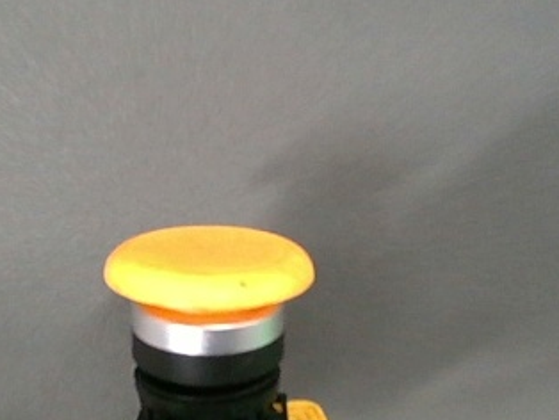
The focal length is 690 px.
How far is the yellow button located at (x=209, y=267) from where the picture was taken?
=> 126 millimeters
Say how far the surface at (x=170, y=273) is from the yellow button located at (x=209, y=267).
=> 8 millimeters
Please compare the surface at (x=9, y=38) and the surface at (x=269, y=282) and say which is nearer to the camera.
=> The surface at (x=269, y=282)
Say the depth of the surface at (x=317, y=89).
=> 182 millimeters
